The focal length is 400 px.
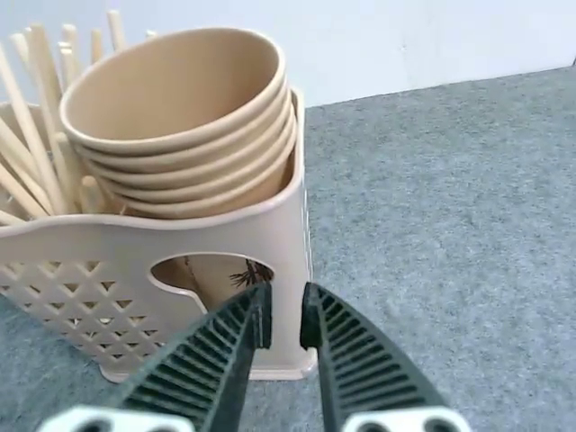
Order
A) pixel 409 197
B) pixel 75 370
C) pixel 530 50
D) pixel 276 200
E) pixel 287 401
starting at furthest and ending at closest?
pixel 530 50 > pixel 409 197 > pixel 75 370 > pixel 287 401 > pixel 276 200

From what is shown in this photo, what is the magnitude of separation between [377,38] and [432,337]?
0.34 m

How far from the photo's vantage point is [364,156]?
411 mm

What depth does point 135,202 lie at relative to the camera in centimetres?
13.3

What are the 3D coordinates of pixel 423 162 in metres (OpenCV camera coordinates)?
(0.121, -0.052, 0.395)

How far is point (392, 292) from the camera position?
28.8 centimetres

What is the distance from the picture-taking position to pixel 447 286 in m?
0.29

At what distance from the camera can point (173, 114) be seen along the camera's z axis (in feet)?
0.57

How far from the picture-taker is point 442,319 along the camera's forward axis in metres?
0.27

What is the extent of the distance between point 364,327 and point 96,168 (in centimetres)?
9.2

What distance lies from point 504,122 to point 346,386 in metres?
0.42

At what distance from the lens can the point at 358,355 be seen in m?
0.10

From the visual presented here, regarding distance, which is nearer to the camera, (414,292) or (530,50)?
(414,292)

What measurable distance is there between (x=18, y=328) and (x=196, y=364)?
10.90 inches

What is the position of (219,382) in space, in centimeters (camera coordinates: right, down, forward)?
(-1.8, 3.7, 9.0)

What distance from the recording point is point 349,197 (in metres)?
0.37

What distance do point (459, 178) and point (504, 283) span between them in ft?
0.39

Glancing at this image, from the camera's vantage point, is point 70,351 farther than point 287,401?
Yes

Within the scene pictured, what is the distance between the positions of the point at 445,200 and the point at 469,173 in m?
0.05

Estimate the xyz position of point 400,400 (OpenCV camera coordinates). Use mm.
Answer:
(21, 38, 83)

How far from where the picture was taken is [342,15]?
432mm

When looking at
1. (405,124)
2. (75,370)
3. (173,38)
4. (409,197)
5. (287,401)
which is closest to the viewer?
(173,38)

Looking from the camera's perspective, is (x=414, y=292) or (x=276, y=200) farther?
(x=414, y=292)
